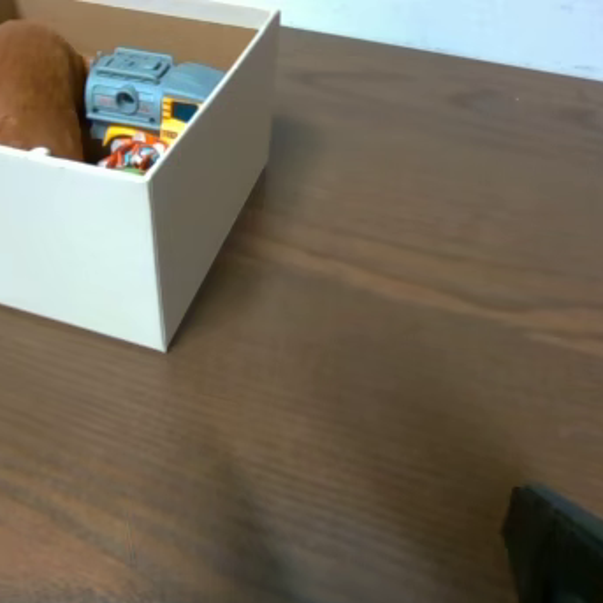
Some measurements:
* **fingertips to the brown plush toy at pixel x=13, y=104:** 28.8 cm
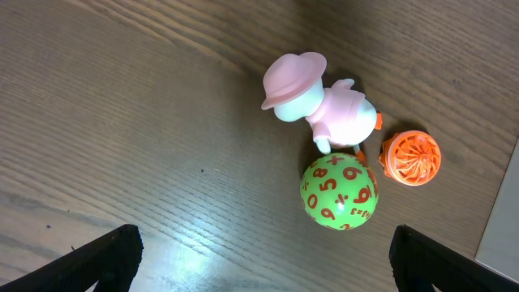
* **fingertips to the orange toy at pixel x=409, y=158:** 20.5 cm
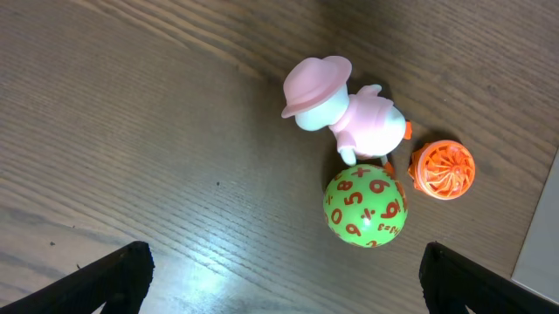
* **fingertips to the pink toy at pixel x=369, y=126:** 15.6 cm
